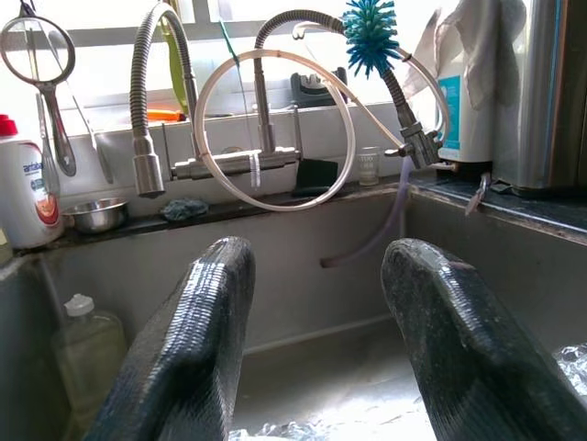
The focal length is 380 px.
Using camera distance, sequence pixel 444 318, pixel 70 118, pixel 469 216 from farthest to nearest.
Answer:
1. pixel 70 118
2. pixel 469 216
3. pixel 444 318

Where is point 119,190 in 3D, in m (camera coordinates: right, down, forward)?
(-0.261, -0.045, 0.536)

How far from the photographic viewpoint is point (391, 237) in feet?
1.953

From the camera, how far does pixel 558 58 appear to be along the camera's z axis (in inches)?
15.23

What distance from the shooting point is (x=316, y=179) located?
0.591 m

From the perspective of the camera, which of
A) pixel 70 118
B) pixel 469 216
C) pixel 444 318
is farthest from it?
pixel 70 118

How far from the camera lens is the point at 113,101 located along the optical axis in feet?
1.854

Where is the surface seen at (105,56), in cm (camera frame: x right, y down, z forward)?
(-28.2, -24.2, 53.2)

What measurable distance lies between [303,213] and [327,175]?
83mm

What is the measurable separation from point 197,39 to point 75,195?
287 mm

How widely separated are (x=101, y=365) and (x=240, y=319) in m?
0.482

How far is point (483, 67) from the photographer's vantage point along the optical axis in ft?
1.550

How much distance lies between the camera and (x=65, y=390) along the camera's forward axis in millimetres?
465

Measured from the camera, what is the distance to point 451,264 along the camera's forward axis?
74mm

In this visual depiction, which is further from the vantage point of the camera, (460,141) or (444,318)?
(460,141)

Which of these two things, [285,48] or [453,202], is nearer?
[453,202]

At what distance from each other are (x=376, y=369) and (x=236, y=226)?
0.288 meters

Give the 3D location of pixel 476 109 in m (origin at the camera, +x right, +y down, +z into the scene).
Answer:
(0.245, -0.152, 0.494)

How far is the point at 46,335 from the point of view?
45.3 cm

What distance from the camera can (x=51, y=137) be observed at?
19.41 inches

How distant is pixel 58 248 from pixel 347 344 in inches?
17.23

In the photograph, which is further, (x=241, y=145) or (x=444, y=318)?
(x=241, y=145)

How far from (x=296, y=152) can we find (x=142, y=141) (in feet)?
0.864
